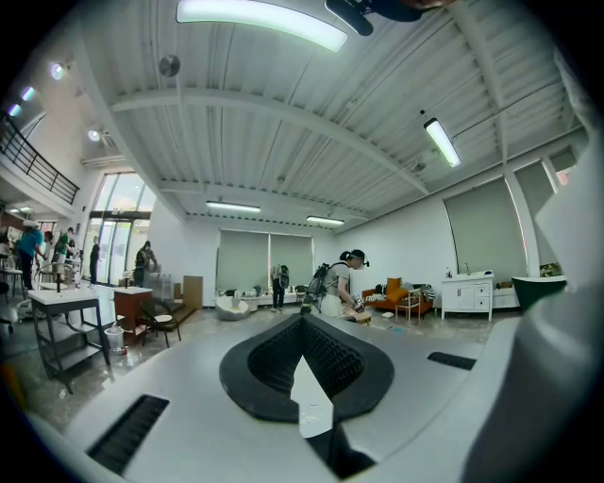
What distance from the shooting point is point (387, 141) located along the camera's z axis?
1.66m

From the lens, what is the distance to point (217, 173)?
89.55 inches

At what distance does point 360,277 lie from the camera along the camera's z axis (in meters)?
4.58

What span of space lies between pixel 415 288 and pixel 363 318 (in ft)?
7.28

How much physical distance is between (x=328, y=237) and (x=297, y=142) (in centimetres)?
467.9

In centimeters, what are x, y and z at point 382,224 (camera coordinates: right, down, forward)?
(247.6, -53.8, 401.7)

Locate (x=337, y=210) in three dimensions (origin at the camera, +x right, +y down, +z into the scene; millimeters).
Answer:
(987, -888, 3867)

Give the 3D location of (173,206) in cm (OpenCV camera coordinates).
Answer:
(-326.4, -92.2, 281.3)

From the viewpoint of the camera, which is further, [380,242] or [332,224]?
[332,224]

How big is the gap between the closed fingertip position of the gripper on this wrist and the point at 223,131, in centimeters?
231.2

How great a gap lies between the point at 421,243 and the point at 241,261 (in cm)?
532.8

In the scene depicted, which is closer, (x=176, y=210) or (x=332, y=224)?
(x=176, y=210)

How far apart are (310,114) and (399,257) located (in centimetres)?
388.1

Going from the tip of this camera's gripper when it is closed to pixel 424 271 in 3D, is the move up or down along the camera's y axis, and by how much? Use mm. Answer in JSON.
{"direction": "down", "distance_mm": 665}

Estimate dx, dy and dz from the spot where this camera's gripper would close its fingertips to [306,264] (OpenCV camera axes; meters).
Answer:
(0.154, 0.835, 5.502)

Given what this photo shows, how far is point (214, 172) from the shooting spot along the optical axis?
2237 millimetres

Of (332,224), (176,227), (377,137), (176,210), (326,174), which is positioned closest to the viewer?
(377,137)

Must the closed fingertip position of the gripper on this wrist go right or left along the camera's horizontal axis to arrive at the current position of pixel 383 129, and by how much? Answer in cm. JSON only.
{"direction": "right", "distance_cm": 109.4}

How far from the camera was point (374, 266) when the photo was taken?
4192 millimetres

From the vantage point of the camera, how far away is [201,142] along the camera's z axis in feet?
5.10

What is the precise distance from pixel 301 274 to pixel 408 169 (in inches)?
185.47

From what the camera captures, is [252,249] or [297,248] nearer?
[252,249]

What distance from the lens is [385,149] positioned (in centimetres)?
181.3

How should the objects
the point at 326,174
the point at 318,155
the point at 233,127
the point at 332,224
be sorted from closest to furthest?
1. the point at 233,127
2. the point at 318,155
3. the point at 326,174
4. the point at 332,224

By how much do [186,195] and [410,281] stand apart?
19.990 feet

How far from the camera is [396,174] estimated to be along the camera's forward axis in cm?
235.1

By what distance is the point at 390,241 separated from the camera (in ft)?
12.36
